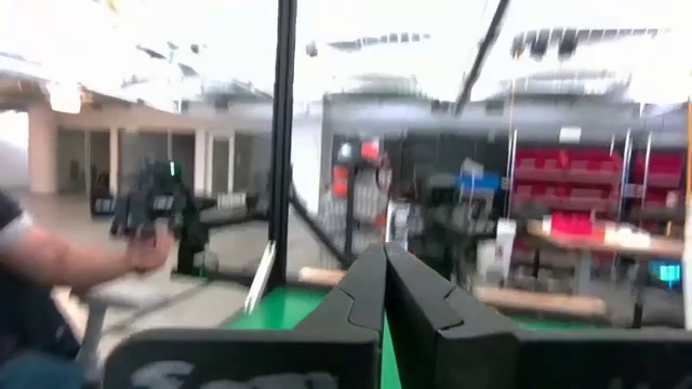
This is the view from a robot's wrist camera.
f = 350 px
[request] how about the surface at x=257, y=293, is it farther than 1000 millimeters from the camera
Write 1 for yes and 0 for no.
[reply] 0
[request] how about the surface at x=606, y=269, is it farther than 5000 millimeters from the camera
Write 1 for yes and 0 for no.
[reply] 0
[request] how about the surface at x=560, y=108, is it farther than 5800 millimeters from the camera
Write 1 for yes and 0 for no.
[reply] 0
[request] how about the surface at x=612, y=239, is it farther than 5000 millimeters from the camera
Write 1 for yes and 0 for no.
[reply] 0
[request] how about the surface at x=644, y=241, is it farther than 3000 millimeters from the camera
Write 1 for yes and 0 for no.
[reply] 0
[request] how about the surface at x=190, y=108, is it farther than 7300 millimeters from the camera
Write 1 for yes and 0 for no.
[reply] 0
